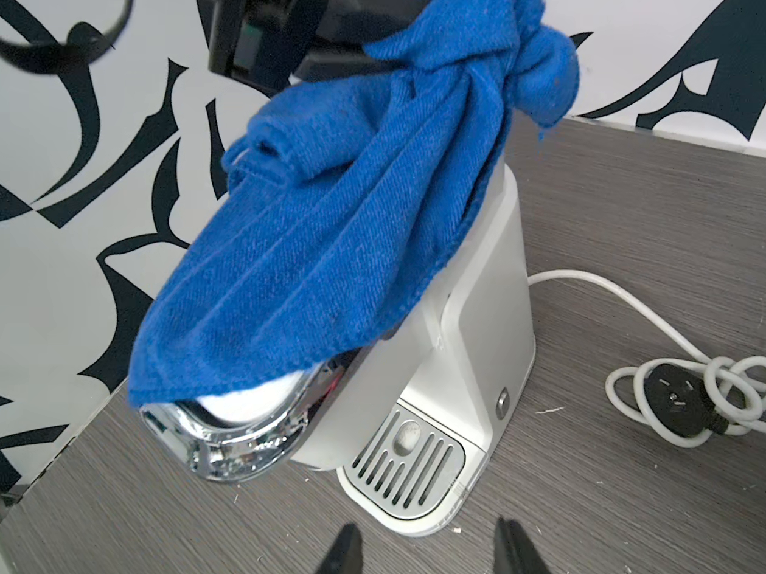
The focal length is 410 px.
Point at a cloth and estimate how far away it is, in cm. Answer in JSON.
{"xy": [328, 239], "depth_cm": 13.8}
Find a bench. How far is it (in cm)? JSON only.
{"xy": [696, 507], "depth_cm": 28.6}
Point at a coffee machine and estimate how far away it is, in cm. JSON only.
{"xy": [480, 315], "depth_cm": 22.0}
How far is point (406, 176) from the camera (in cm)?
14.0
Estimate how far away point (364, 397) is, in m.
0.173
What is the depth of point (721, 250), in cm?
38.1
